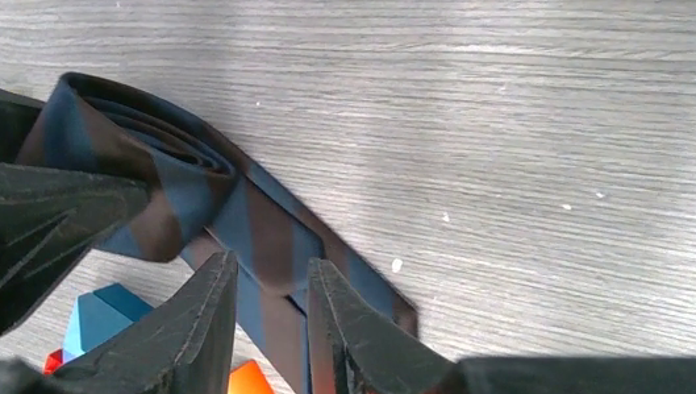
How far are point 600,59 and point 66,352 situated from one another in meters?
0.27

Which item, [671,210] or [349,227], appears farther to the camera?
[349,227]

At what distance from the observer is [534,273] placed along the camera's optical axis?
23.1 centimetres

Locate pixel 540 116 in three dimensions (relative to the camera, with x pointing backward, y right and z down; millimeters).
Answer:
(-225, 71, -30)

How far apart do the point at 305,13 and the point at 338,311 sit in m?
0.18

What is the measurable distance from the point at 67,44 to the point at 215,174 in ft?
0.43

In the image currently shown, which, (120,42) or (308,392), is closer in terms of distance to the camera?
(308,392)

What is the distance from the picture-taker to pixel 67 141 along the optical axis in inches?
8.24

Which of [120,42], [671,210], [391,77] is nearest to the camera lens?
[671,210]

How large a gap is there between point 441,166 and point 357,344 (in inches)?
6.21

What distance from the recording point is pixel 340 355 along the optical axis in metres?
0.09

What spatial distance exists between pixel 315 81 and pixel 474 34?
68 millimetres

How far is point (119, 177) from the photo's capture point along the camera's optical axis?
212 mm

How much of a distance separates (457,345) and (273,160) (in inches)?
4.51

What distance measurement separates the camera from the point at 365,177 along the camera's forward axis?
0.818ft

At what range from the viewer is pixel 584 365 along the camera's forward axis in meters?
0.04

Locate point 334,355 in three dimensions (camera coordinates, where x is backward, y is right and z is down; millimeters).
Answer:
(-88, -2, 24)

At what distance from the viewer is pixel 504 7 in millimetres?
225

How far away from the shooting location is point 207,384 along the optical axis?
0.325 ft

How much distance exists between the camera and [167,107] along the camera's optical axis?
0.827 feet

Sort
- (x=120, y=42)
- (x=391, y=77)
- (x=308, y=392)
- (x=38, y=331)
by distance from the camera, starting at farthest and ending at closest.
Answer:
1. (x=38, y=331)
2. (x=120, y=42)
3. (x=308, y=392)
4. (x=391, y=77)

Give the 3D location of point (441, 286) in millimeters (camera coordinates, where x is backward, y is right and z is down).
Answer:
(-244, 38, 37)

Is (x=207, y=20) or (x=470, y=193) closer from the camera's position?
(x=470, y=193)
